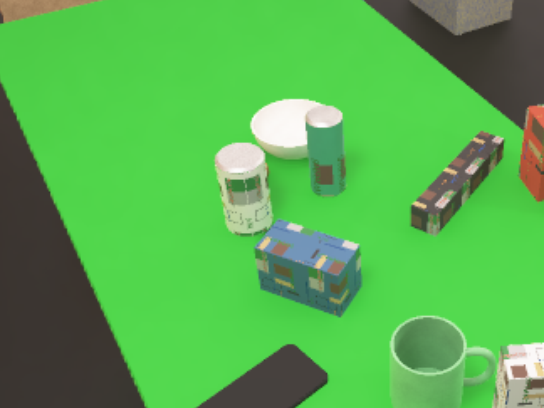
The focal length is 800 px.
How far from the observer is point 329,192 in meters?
1.185

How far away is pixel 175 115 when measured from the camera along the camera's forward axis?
1399 mm

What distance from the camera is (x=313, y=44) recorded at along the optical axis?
5.064ft

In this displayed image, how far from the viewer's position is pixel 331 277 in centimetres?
97.5

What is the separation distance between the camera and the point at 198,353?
3.281ft

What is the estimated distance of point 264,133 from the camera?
1303 mm

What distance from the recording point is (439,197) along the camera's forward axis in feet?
3.648
